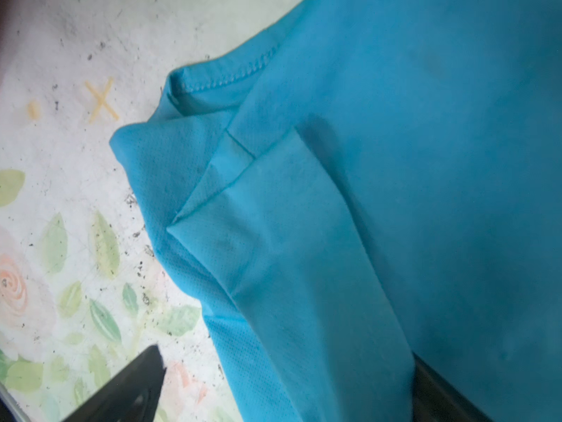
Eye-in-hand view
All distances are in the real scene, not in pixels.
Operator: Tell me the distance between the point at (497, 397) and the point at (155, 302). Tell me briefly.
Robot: Straight line: 179 millimeters.
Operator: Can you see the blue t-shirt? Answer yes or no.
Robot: yes
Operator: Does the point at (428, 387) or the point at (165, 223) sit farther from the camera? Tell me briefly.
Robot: The point at (165, 223) is farther.
